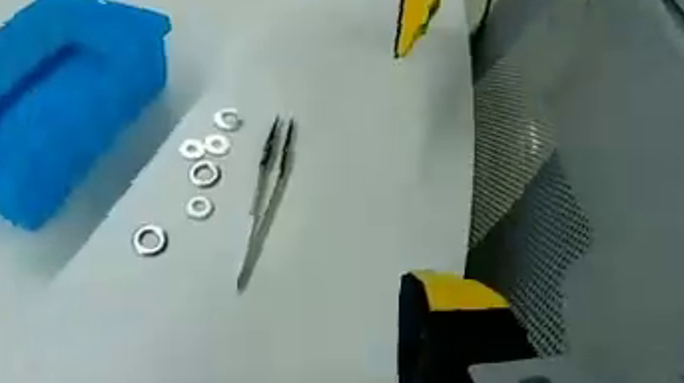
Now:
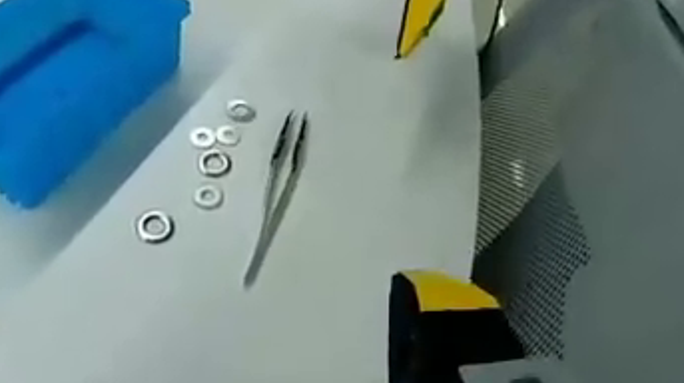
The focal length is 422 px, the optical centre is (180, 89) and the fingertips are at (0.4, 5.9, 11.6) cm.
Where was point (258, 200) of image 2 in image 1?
[247, 207]
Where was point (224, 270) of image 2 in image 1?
[217, 277]
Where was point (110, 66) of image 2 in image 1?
[98, 87]
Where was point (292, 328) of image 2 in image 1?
[284, 333]
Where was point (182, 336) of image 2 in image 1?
[178, 346]
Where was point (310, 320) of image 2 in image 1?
[302, 325]
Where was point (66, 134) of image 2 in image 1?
[58, 157]
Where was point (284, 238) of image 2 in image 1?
[274, 242]
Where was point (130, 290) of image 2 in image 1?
[128, 303]
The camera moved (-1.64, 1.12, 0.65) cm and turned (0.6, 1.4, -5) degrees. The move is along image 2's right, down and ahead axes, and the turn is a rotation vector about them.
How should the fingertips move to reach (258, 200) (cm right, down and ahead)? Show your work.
In image 1: (247, 207)
Lens distortion: small
Corrected for the turn = (247, 207) rotated by (-0.6, -1.4, 5) degrees = (226, 216)
Parallax in x = 226 - 258 = -32 px
Pixels from centre = 226 - 180 = 46 px
Depth = (focal length · move right - pixels from centre · move ahead) / parallax = (422 · (-1.64) - 46 · 0.65) / (-32) = (-692.08 - 29.9) / (-32) = -721.98 / (-32) = 22.6 cm
Right of the camera ≈ 4.3 cm
Down from the camera ≈ 6.2 cm
Offset = (right, down, depth) - fingertips = (4.3, 6.2, 22.6) - (0.4, 5.9, 11.6) = (3.9, 0.3, 11.0) cm
Between the fingers? no
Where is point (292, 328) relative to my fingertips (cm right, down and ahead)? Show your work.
In image 1: (284, 333)
Lens distortion: too large to triangulate
Depth ≈ 17.0 cm
Right of the camera ≈ 5.2 cm
Down from the camera ≈ 11.2 cm
Offset = (right, down, depth) - fingertips = (5.2, 11.2, 17.0) - (0.4, 5.9, 11.6) = (4.8, 5.3, 5.4) cm
Between the fingers? no
